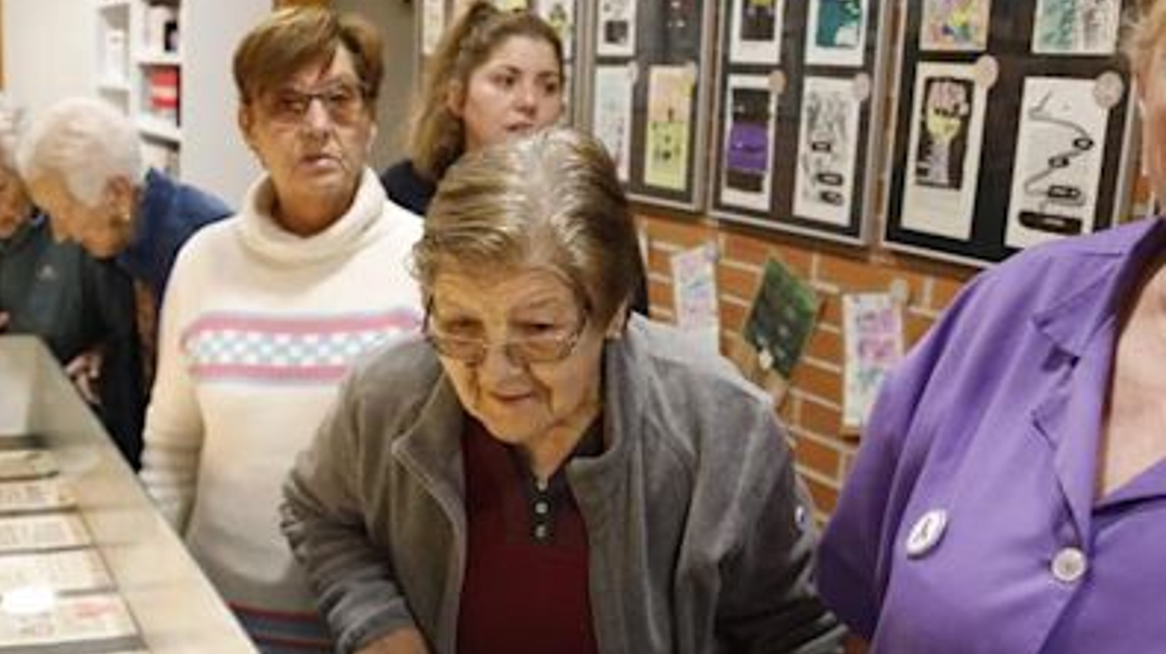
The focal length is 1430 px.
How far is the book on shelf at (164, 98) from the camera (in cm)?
676.2
